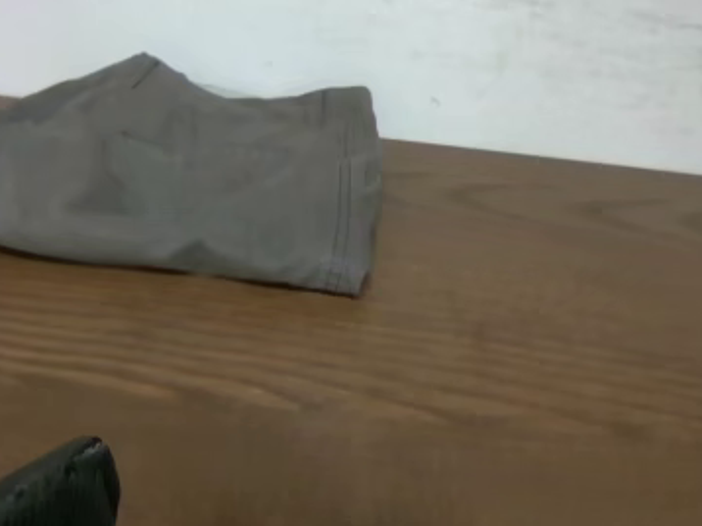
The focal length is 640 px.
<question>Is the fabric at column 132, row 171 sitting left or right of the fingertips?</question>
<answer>It's left for the fabric.</answer>
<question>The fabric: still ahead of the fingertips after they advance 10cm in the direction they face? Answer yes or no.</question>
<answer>Yes.</answer>
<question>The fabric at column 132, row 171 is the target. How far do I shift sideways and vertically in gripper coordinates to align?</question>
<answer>Go 19.4cm left and 7.3cm down.</answer>
